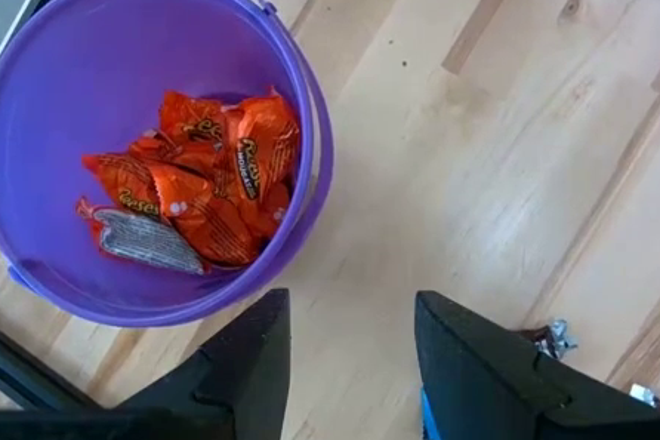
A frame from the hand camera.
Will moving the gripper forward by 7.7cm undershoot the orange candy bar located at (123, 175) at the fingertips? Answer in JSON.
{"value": true}
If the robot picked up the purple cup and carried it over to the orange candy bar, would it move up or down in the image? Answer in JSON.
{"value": "down"}
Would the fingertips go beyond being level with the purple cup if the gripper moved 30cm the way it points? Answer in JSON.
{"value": true}
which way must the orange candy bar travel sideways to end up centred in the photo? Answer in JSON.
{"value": "right"}
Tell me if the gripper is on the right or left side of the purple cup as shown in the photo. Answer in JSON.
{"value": "right"}
